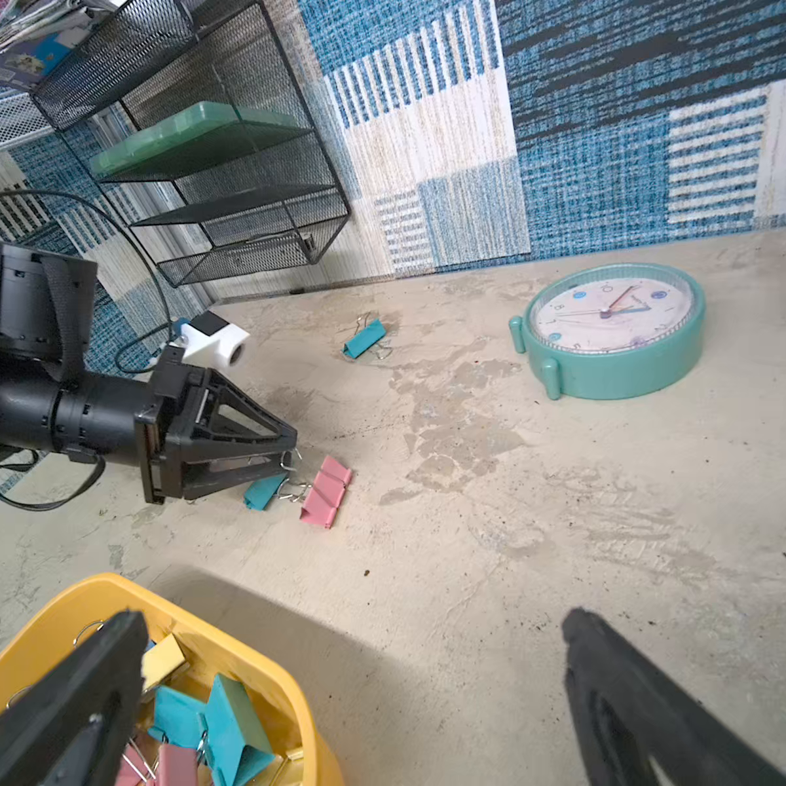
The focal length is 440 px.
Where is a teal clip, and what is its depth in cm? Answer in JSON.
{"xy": [376, 331], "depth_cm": 52.5}
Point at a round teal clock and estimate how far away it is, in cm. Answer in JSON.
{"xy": [607, 331], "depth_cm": 33.8}
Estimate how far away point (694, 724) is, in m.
0.064
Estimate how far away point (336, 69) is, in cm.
54.5
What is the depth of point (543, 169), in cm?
50.6
